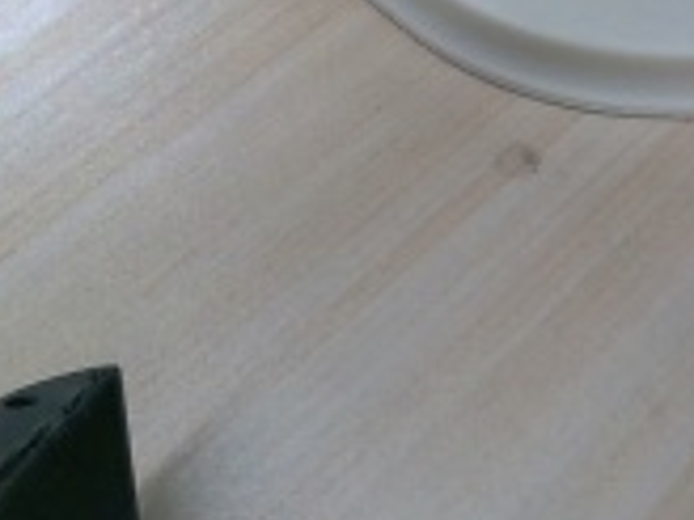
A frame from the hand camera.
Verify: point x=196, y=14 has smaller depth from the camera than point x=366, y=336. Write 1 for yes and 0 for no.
0

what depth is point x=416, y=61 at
140 mm or so.

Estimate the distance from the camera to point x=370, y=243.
Roughly 123 mm from the viewpoint.

